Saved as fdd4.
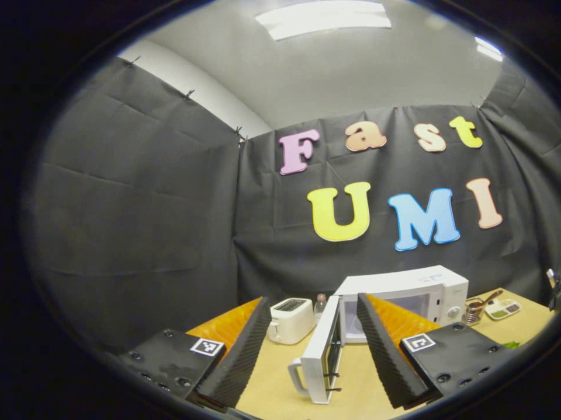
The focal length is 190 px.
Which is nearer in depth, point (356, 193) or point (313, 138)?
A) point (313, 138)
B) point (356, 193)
B
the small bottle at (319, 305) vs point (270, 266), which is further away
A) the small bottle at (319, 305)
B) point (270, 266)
B
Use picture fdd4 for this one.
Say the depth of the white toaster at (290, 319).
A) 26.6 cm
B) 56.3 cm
B
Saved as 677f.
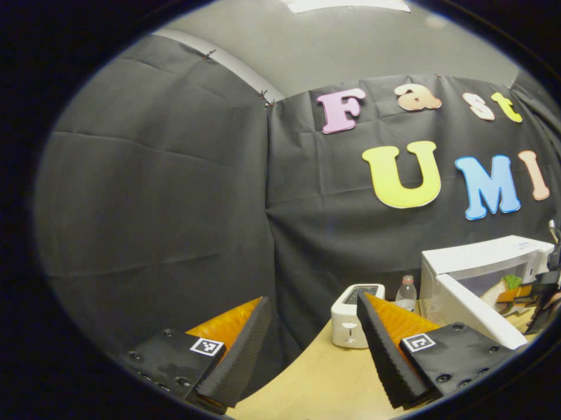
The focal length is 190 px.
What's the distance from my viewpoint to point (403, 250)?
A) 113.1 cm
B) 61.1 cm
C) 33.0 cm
B
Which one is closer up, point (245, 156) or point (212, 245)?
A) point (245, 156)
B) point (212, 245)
B
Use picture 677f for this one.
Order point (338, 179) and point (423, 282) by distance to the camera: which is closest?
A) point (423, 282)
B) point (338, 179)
A
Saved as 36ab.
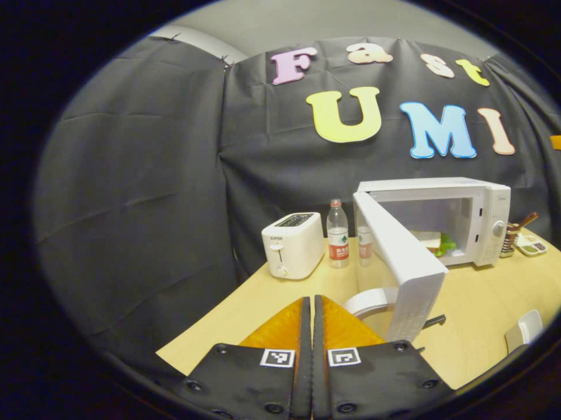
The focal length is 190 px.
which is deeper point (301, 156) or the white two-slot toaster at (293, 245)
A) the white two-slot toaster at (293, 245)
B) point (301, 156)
B
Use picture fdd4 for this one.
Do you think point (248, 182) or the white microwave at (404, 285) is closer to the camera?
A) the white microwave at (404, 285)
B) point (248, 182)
A
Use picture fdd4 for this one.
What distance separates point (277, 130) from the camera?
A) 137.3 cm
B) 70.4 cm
A
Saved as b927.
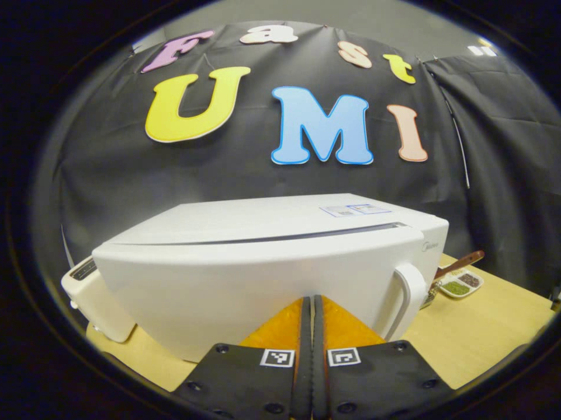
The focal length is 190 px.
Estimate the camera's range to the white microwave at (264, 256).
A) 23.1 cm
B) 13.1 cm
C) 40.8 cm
B
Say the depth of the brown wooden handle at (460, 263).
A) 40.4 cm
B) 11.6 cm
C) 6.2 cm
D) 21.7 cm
D
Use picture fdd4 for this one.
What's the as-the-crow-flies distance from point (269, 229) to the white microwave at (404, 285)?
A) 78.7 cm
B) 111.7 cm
A
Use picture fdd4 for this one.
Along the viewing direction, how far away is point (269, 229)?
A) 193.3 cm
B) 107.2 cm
B
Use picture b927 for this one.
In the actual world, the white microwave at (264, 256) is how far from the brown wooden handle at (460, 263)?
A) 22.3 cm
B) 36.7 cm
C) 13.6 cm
B
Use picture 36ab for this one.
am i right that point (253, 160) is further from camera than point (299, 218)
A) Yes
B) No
A
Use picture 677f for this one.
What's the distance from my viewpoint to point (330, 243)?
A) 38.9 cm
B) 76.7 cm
B
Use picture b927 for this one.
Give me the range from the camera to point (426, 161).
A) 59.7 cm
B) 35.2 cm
A
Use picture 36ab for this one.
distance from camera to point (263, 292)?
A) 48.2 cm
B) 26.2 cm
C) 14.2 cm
A
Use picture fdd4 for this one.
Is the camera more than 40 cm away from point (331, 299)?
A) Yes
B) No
A
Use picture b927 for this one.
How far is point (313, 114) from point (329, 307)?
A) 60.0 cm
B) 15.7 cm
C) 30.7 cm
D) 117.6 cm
A
